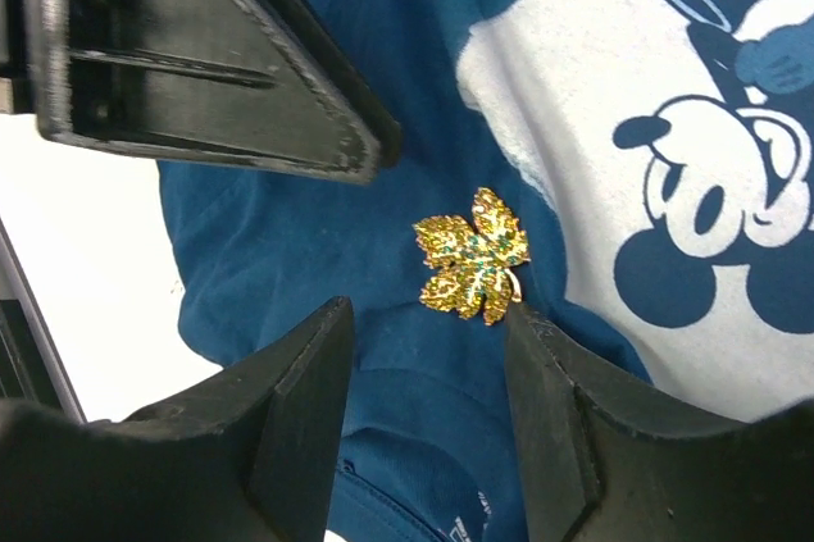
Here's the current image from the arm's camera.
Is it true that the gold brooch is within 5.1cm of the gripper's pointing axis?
yes
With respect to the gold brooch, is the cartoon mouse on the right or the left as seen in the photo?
right
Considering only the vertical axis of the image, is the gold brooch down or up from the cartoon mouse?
down
